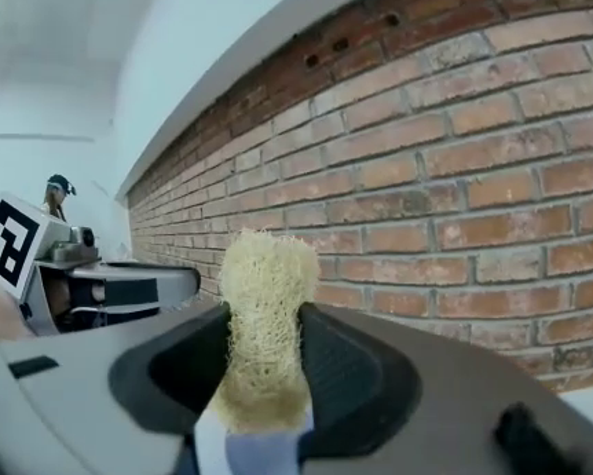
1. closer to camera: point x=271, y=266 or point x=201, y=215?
point x=271, y=266
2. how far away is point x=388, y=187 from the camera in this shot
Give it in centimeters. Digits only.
36.1
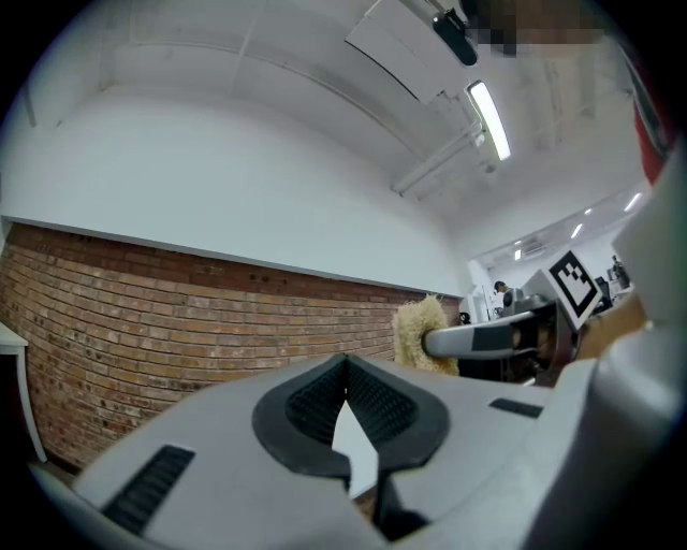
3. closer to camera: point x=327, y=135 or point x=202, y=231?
point x=202, y=231
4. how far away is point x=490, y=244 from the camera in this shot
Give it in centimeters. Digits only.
238.2
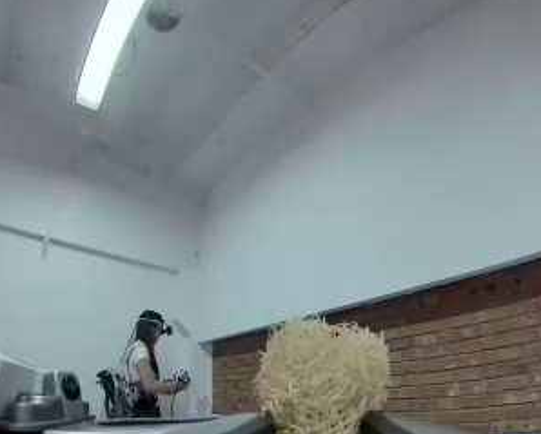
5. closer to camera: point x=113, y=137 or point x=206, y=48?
point x=206, y=48
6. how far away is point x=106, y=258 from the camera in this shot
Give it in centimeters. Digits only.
233.8
